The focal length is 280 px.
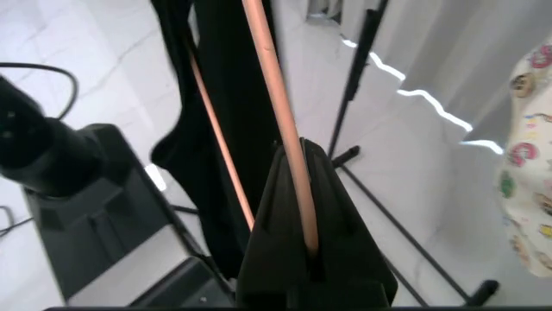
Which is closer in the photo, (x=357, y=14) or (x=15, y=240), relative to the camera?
(x=15, y=240)

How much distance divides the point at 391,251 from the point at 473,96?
0.837 metres

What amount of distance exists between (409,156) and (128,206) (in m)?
1.254

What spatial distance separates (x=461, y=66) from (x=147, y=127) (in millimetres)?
1525

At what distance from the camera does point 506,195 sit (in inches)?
19.64

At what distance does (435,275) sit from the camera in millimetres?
1026

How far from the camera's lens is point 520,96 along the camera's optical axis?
586 mm

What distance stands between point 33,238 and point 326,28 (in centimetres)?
187.1

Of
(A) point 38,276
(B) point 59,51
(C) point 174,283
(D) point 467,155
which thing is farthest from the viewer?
(B) point 59,51

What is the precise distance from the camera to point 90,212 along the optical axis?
35.5cm

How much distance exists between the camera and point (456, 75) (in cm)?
131.0

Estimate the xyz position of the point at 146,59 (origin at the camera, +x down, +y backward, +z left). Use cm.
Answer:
(-56.0, -162.7, 74.0)

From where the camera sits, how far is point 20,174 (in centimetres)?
31.0

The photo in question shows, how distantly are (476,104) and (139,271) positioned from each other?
1.532 metres

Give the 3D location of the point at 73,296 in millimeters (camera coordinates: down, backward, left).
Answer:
(161, -311, 224)

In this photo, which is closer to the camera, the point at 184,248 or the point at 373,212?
the point at 184,248

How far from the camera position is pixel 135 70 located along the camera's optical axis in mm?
1589

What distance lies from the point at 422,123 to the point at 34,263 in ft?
5.946

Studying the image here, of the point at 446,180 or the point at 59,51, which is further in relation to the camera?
the point at 59,51

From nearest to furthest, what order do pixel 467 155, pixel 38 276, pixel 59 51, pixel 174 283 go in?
pixel 174 283
pixel 38 276
pixel 467 155
pixel 59 51

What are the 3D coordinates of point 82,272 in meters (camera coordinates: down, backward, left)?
(0.139, -0.324, 0.223)

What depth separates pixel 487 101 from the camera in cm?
124.6

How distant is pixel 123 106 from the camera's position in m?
1.465
